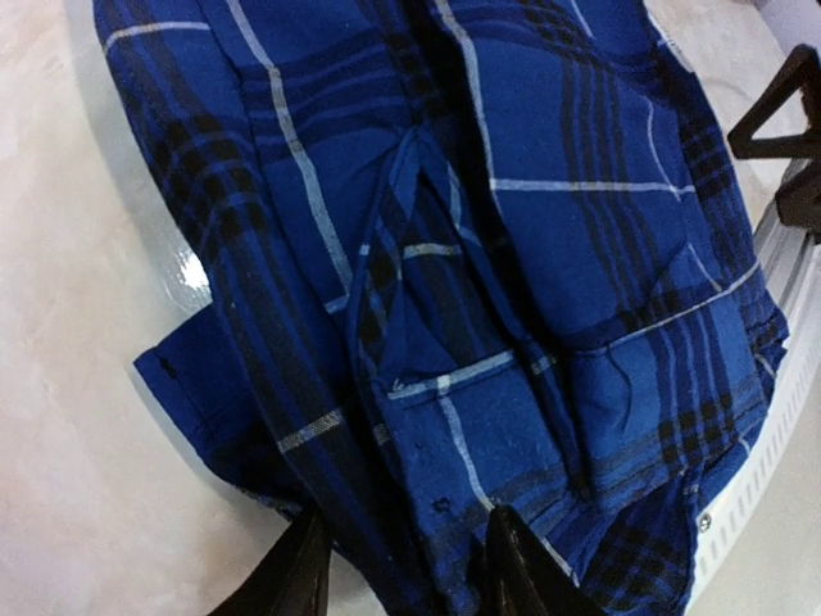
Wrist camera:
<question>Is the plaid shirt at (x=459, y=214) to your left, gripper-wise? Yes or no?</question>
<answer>no</answer>
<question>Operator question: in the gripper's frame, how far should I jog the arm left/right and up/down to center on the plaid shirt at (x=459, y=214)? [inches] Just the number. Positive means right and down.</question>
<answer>(0.6, -2.3)</answer>
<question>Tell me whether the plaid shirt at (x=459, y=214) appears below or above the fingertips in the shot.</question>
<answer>above</answer>
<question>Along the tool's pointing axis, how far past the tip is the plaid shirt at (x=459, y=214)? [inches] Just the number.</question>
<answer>2.3</answer>
